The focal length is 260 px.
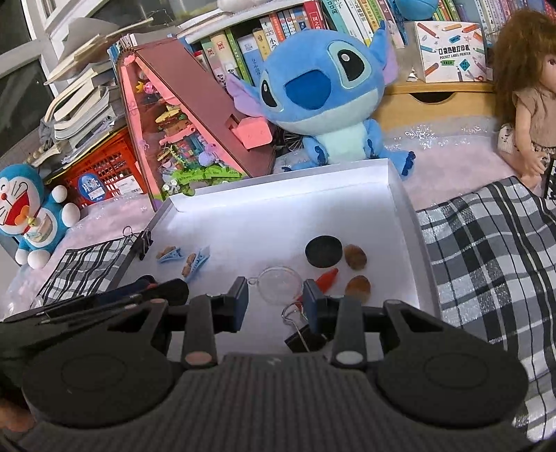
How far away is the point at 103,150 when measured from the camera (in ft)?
1.340

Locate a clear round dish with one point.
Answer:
(276, 285)

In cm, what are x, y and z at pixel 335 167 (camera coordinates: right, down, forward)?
(6.7, -6.0, 27.9)

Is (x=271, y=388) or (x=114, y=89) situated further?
(x=114, y=89)

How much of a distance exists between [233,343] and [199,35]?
40.6cm

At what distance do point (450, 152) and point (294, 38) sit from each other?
245mm

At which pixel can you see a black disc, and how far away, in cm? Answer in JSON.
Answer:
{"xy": [324, 251], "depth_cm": 22.8}

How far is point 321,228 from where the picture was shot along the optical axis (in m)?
0.252

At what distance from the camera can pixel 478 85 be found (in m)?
0.256

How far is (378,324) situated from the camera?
8.0 centimetres

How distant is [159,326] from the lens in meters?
0.070

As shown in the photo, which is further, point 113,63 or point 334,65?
point 113,63

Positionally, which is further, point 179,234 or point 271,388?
point 179,234

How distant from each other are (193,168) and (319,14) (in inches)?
10.81

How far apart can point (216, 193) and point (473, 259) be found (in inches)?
11.70

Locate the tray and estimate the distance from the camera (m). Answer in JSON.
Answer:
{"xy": [400, 205], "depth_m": 0.228}

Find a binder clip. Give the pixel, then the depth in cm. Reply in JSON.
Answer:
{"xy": [302, 336], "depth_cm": 16.7}

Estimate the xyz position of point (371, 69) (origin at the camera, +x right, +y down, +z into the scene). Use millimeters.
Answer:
(99, -157, 220)

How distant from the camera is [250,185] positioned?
31.1 cm

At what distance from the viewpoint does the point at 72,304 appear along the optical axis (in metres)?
0.158

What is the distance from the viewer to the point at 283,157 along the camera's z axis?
1.258ft
